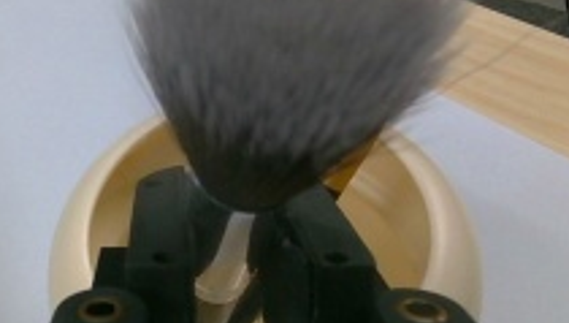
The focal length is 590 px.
How far away from the viewer does the makeup brush @ (283, 47) sit? Roughly 69 millimetres.
If I'm looking through this camera, how far away is the spot at (559, 115)? Roughly 325 millimetres.
How far from the camera would you say the spot at (14, 118) is? Roughly 292 millimetres.
I'd like the distance from the camera to the spot at (410, 158). Roughly 149 millimetres.
What's the z-distance of the spot at (177, 14) from the camera? Roughly 70 millimetres.
Tell me the distance from the viewpoint to the spot at (220, 251). Roughly 97 millimetres.
What's the distance from my viewpoint to the spot at (372, 39)? Roughly 72 millimetres.
